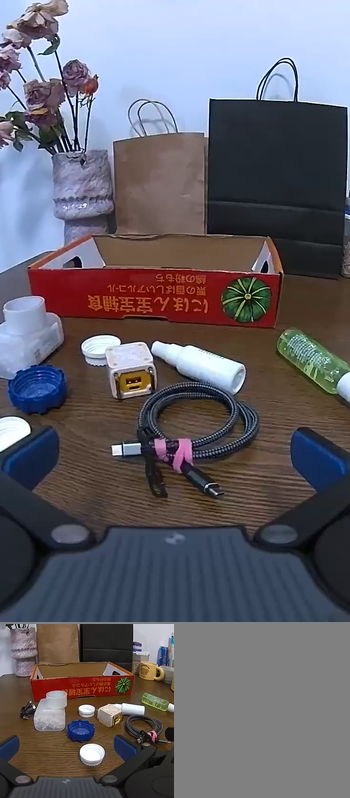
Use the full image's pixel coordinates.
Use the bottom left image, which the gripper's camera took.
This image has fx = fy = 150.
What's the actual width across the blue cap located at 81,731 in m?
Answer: 0.053
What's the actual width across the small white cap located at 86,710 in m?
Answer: 0.040
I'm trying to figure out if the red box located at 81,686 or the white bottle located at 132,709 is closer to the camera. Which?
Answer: white bottle
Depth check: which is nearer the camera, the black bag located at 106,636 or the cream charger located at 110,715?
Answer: cream charger
